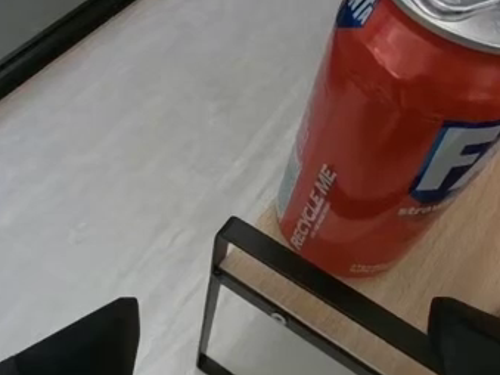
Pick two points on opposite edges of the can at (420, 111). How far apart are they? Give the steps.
Actual span ≈ 5.5 cm
Opposite edges: (319, 72), (498, 141)
Apparent span = sqrt((498 - 319)^2 + (141 - 72)^2) = 192 px
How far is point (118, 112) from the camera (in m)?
0.441
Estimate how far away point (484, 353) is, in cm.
8.4
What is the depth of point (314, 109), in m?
0.158
